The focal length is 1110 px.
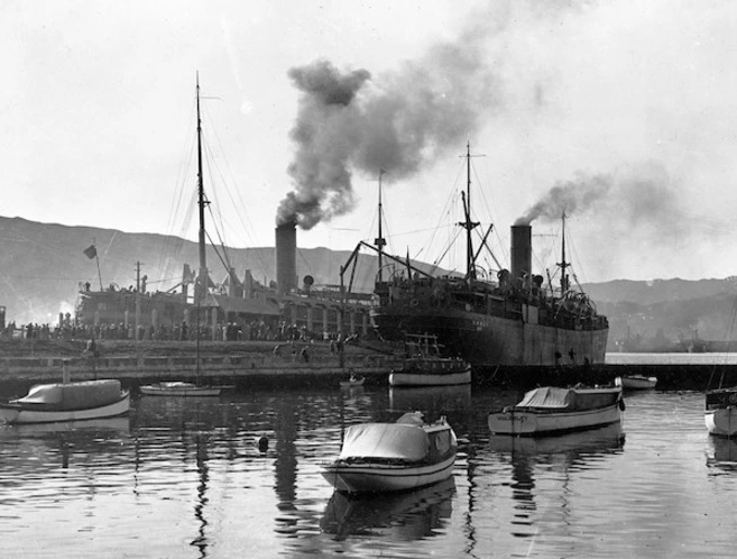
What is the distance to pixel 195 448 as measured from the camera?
53.4 metres

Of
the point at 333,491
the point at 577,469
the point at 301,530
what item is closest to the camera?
the point at 301,530

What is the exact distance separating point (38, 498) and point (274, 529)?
32.9 feet

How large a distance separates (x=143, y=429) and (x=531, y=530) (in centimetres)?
3527

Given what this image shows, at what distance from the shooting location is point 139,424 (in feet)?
216

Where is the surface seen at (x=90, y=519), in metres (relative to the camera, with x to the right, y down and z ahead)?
(-8.45, 7.27, 33.89)

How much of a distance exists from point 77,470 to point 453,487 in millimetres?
15563

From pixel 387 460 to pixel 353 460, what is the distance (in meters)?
1.31

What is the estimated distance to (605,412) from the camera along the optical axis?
6758cm

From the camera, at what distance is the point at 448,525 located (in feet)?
109

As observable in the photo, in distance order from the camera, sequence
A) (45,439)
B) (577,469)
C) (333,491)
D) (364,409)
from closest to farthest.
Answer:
1. (333,491)
2. (577,469)
3. (45,439)
4. (364,409)

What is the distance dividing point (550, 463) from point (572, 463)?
1015mm

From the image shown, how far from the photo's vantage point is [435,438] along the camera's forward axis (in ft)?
136

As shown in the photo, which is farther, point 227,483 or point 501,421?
point 501,421

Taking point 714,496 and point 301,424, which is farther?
point 301,424

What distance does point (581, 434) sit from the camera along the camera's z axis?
207 feet

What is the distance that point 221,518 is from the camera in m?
34.0

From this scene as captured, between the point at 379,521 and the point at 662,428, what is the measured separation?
3899 cm

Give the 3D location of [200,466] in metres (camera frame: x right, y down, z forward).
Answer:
(-7.03, 7.80, 46.58)

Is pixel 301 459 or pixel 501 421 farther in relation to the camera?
pixel 501 421

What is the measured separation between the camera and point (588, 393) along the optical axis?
6601 centimetres

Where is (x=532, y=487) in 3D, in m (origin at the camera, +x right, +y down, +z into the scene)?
(6.08, 7.72, 41.37)

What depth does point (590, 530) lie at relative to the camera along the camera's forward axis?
3212cm
